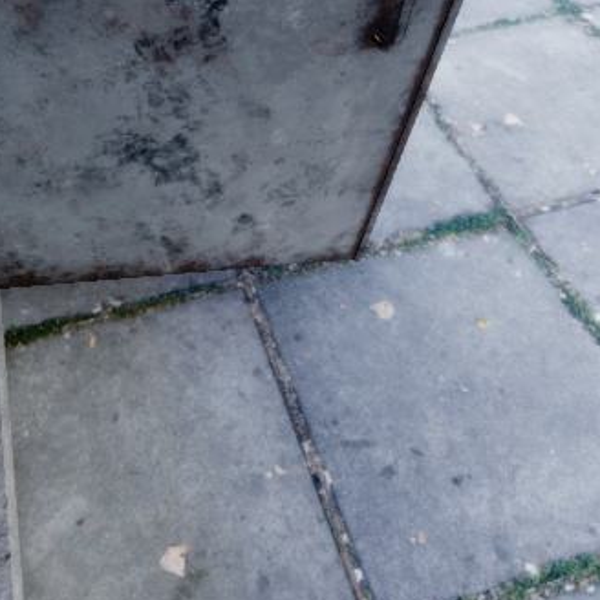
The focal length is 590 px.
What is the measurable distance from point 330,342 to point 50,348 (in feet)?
2.86

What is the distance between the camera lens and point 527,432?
1.88m

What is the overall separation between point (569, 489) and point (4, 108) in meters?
1.73

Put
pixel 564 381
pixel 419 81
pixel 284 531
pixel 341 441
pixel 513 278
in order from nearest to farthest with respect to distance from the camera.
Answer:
pixel 419 81 → pixel 284 531 → pixel 341 441 → pixel 564 381 → pixel 513 278

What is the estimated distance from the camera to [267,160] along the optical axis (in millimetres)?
1435

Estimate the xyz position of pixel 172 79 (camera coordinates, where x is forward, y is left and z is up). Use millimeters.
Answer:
(1143, 264, 461)

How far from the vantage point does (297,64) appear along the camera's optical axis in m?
1.18

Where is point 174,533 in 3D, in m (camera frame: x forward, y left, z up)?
(1.60, 0.34, -0.59)

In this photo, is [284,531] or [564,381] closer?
[284,531]

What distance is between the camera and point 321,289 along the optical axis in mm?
2000

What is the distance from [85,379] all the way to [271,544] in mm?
680

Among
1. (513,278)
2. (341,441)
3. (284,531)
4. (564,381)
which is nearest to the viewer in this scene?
(284,531)

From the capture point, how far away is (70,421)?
66.0 inches

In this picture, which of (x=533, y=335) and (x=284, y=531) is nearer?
(x=284, y=531)

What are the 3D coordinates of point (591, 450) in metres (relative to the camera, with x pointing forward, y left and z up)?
(1.88, -0.78, -0.39)

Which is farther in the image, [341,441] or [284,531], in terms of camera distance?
[341,441]

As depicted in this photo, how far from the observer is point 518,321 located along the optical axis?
2.05m

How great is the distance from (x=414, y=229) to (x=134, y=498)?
128 cm

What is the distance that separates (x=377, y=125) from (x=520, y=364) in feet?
3.10

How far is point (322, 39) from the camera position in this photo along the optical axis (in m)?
1.14

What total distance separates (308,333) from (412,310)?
354mm

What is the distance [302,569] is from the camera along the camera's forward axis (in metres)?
1.62

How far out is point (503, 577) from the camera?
1693 millimetres
